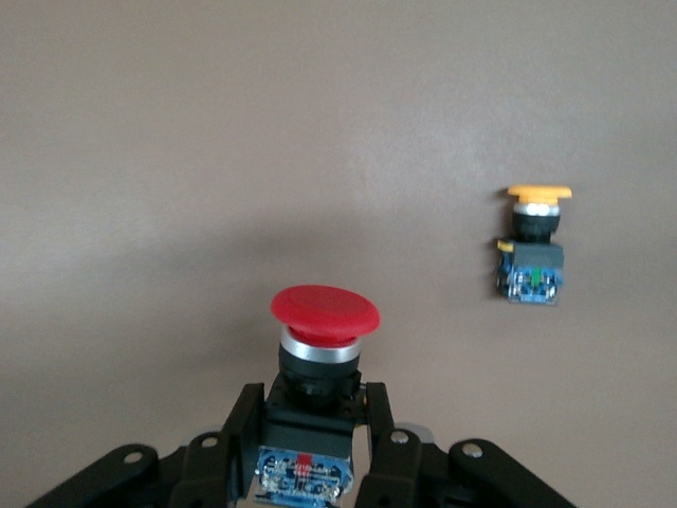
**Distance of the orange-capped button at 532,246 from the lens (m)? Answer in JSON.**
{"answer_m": 0.264}

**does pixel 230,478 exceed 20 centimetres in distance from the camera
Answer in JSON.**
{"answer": false}

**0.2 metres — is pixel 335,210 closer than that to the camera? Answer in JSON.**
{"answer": false}

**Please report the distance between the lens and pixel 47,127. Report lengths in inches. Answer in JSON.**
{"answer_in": 11.9}

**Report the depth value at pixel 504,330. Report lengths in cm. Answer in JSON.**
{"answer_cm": 30.1}

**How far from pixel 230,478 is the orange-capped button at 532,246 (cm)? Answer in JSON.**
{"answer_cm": 23.0}

